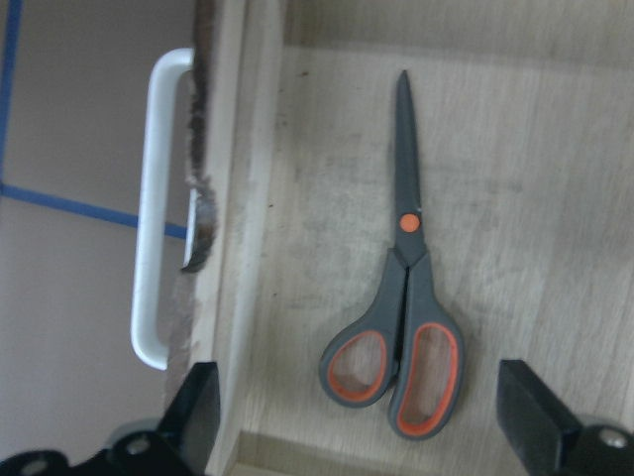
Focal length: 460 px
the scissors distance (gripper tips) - 93 millimetres.
